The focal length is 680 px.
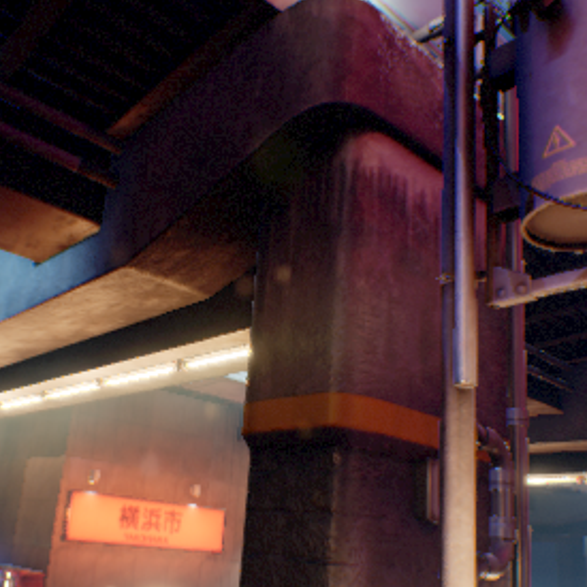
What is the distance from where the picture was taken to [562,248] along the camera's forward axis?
4.46 metres

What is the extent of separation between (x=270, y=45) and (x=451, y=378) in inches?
192

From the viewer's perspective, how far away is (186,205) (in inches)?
317

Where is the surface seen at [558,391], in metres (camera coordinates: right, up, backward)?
(6.99, -2.72, -18.91)

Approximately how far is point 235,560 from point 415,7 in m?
22.0

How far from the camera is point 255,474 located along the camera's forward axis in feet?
22.5

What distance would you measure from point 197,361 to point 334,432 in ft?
14.8

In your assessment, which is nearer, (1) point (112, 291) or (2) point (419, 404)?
(2) point (419, 404)

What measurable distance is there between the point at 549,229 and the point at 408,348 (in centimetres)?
287

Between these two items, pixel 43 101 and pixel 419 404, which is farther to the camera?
pixel 43 101

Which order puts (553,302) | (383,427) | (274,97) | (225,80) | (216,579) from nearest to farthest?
1. (383,427)
2. (274,97)
3. (225,80)
4. (553,302)
5. (216,579)

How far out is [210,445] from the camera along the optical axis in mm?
26385

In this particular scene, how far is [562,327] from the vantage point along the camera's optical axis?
56.8 feet

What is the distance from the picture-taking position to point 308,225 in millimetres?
7245

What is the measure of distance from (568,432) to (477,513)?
40.2 feet

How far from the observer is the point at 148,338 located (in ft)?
34.8

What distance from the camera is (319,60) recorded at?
7199 mm

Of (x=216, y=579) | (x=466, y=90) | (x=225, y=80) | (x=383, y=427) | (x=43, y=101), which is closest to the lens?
(x=466, y=90)

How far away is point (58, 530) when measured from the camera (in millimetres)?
21146

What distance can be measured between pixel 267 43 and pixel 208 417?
20.6 metres

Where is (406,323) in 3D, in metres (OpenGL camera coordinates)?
(1.11, -0.33, -7.06)

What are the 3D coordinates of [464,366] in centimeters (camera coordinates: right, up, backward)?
(100, -45, -416)

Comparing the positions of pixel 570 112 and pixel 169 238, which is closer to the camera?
pixel 570 112
